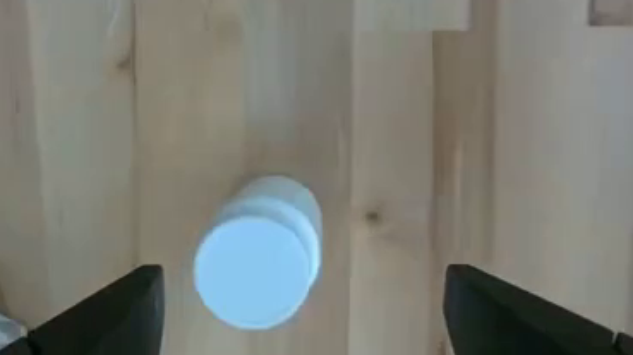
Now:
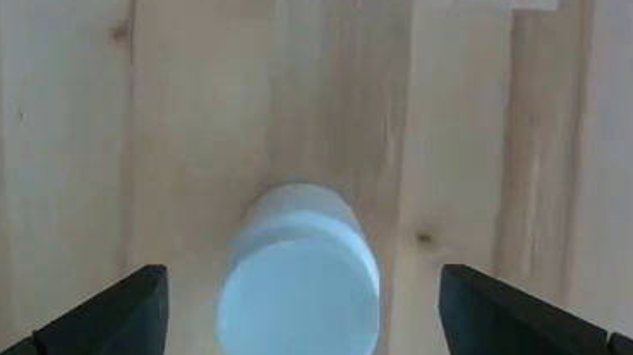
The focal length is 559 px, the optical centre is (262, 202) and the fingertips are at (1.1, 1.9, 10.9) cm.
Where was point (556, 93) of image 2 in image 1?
[472, 96]
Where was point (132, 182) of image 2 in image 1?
[139, 183]
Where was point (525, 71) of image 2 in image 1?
[446, 79]
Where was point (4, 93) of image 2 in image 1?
[37, 115]
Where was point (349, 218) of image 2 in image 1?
[304, 203]
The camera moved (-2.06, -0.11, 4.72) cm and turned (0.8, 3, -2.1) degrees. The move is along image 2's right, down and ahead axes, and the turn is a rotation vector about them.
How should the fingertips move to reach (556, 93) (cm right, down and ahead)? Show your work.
Same point in image 1: (472, 96)
Lens distortion: small
With the camera's turn undone = (472, 96) rotated by (-0.8, -3, 2.1) degrees = (442, 113)
Shift in x = 442 - 556 = -114 px
Pixels from centre = 442 - 262 = 180 px
Depth = (focal length * move right - pixels from centre * move ahead) / shift = (559 * (-2.06) - 180 * 4.72) / (-114) = (-1151.54 - 849.6) / (-114) = -2001.14 / (-114) = 17.6 cm
Right of the camera = (x - centre x) * depth / focal length = (556 - 262) * 17.6 / 559 = 9.3 cm
Down from the camera = (y - centre y) * depth / focal length = (93 - 202) * 17.6 / 559 = -3.4 cm
From the fingertips = (right, down, depth) - fingertips = (9.3, -3.4, 17.6) - (1.1, 1.9, 10.9) = (8.2, -5.3, 6.7) cm
Between the fingers? no
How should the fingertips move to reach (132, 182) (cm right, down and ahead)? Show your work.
Same point in image 1: (139, 183)
Lens distortion: small
With the camera's turn undone = (139, 183) rotated by (-0.8, -3, 2.1) degrees = (109, 186)
Shift in x = 109 - 132 = -23 px
Pixels from centre = 109 - 262 = -153 px
Depth = (focal length * move right - pixels from centre * move ahead) / shift = (559 * (-2.06) - (-153) * 4.72) / (-23) = (-1151.54 - (-722.16)) / (-23) = -429.38 / (-23) = 18.7 cm
Right of the camera = (x - centre x) * depth / focal length = (132 - 262) * 18.7 / 559 = -4.3 cm
Down from the camera = (y - centre y) * depth / focal length = (182 - 202) * 18.7 / 559 = -0.7 cm
From the fingertips = (right, down, depth) - fingertips = (-4.3, -0.7, 18.7) - (1.1, 1.9, 10.9) = (-5.4, -2.6, 7.8) cm
Between the fingers? no
